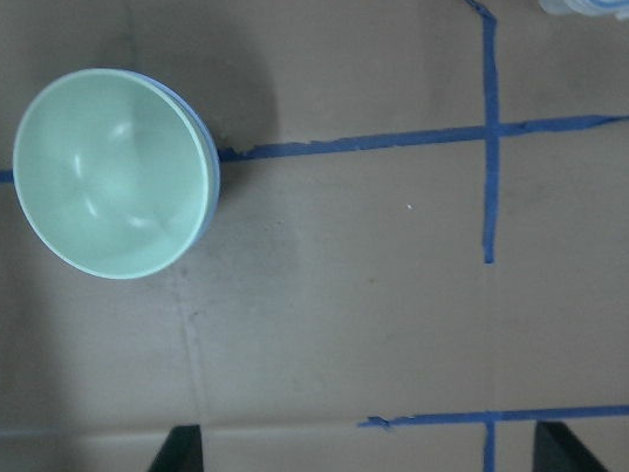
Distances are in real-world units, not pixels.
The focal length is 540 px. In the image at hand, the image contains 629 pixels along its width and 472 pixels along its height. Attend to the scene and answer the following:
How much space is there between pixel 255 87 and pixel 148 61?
0.263 ft

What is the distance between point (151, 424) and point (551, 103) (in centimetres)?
41.7

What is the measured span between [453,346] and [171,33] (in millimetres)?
320

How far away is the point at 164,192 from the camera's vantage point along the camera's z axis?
16.17 inches

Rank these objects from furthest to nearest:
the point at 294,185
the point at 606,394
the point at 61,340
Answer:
the point at 61,340
the point at 606,394
the point at 294,185

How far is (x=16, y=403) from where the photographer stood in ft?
1.591

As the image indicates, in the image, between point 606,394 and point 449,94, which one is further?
point 606,394

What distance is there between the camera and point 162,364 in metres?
0.462

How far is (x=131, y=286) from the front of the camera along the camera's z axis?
17.52 inches

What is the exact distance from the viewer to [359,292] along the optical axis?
0.429m

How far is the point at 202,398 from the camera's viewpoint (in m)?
0.468

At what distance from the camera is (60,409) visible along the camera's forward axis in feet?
1.585

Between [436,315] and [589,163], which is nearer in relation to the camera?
[589,163]

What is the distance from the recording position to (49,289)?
0.452m

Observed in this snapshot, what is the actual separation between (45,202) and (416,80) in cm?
27.3

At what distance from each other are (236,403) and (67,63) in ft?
0.985

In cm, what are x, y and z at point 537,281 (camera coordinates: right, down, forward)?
(17.2, 3.5, 41.3)

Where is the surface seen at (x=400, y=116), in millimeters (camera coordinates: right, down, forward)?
(61, -86, 388)

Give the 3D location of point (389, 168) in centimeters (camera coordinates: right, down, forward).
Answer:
(5.5, -5.0, 39.9)

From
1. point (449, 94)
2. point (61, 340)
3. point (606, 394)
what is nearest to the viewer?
point (449, 94)

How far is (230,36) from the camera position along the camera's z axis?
383mm

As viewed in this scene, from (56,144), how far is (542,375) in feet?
1.342

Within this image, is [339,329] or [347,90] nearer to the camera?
[347,90]
